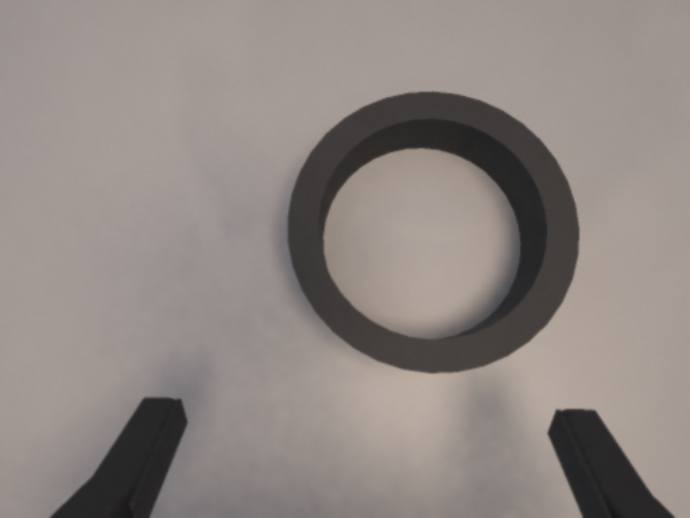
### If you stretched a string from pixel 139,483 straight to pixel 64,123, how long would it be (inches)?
6.1

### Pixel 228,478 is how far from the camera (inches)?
6.1

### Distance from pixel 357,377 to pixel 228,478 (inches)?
2.3

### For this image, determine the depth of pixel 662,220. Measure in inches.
6.7

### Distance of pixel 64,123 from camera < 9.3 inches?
Yep

